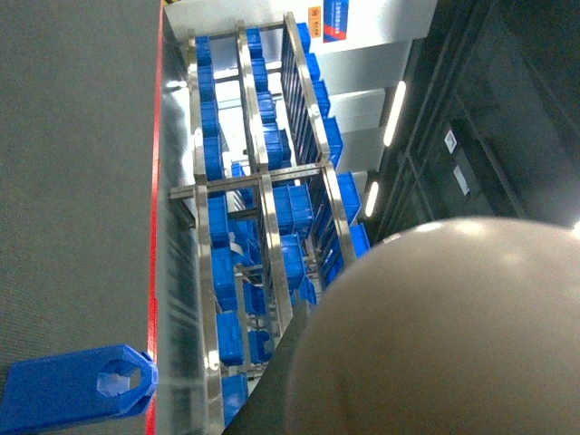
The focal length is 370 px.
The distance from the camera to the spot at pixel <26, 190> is 0.302 m.
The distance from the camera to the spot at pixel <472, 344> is 0.066 m.
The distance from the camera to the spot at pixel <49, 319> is 0.303 m.
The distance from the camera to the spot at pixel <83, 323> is 0.356 m.
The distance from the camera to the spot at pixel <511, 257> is 0.074 m.
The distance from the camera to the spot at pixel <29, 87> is 0.327 m.
